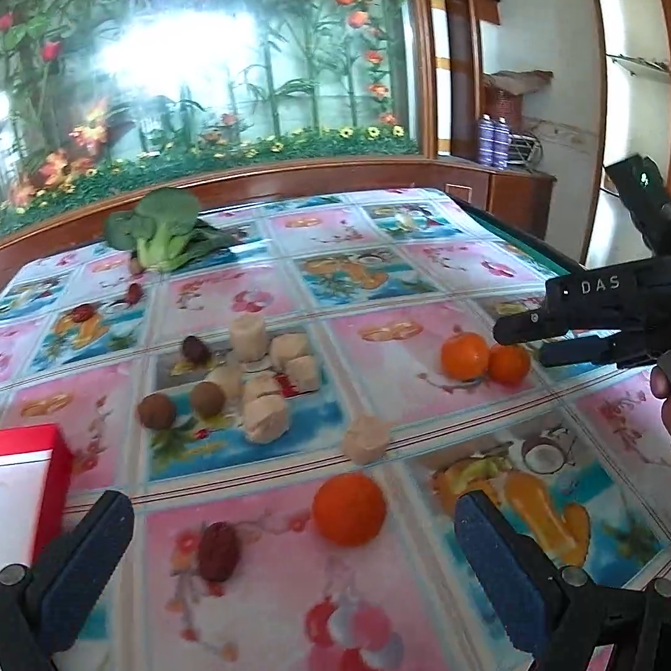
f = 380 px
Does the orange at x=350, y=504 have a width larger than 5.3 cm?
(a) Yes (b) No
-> b
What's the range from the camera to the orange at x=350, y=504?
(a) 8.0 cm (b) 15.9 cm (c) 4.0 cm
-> b
